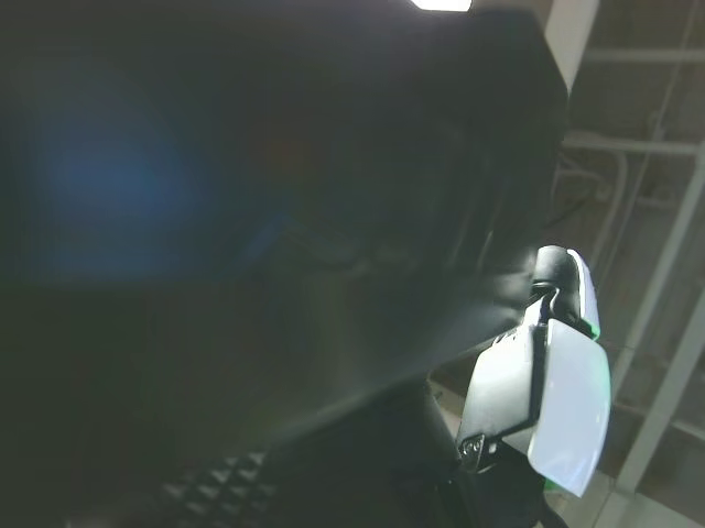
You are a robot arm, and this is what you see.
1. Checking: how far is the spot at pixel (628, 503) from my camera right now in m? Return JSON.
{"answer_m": 2.14}
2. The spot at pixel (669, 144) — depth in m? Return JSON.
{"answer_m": 1.76}
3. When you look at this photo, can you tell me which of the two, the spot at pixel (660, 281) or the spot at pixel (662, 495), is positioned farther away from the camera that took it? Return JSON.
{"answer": "spot at pixel (662, 495)"}
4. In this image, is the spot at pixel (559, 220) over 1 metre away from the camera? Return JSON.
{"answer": true}
